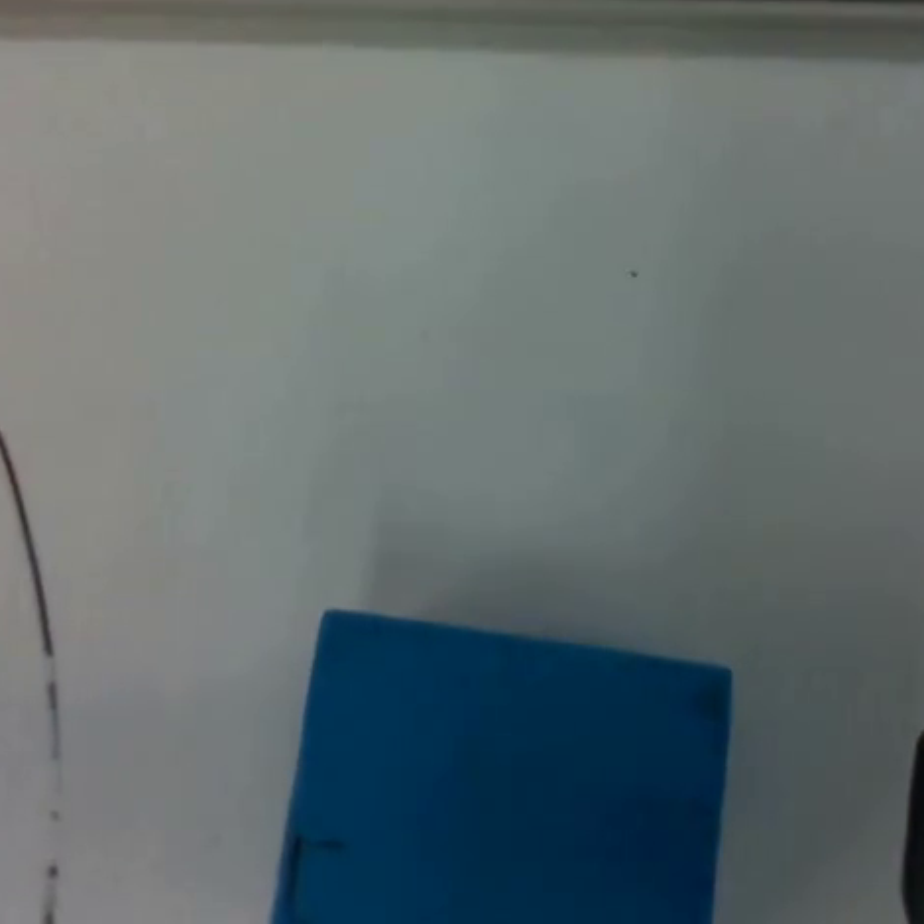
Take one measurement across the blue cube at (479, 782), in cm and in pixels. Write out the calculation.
Real span: about 4.9 cm
Endpoints: (299, 766), (720, 805)
Span in the image = sqrt((720 - 299)^2 + (805 - 766)^2) = 423 px
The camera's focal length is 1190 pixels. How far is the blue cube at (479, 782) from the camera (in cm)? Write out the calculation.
Distance from the camera = focal length * real span / span in the image = 1190 * 4.9 / 423 = 13.8 cm
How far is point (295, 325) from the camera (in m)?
0.206
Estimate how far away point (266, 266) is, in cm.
20.8
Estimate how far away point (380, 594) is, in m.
0.196
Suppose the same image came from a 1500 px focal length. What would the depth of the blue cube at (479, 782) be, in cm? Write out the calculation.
Distance from the camera = focal length * real span / span in the image = 1500 * 4.9 / 423 = 17.4 cm
